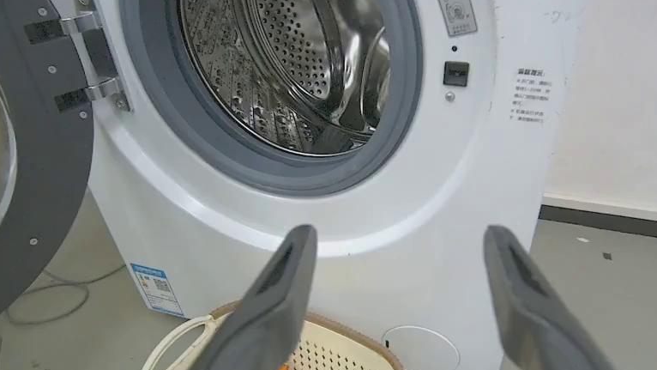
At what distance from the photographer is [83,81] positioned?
0.516 metres

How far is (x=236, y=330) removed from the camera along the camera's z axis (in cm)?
7.8

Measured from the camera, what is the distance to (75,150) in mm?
523

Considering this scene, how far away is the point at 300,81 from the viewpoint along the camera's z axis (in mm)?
861

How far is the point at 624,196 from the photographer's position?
0.819 m

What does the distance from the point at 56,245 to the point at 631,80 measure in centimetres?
93.6

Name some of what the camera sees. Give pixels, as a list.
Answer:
- cable [57,319]

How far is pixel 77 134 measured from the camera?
52.1 centimetres

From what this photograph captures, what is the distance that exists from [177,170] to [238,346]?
1.800 feet

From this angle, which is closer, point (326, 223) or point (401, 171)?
point (401, 171)

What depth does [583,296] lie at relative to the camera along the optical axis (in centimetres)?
72.7

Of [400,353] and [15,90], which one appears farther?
[400,353]

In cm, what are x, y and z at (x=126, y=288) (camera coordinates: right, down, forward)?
(-40.3, 20.9, 89.4)

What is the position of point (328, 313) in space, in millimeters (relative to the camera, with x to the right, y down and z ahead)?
(-1, 183, 594)

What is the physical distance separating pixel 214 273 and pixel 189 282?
0.065m

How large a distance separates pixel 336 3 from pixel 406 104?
17.31 inches

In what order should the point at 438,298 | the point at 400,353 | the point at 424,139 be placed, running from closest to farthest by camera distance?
1. the point at 424,139
2. the point at 438,298
3. the point at 400,353

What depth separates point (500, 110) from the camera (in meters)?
0.361
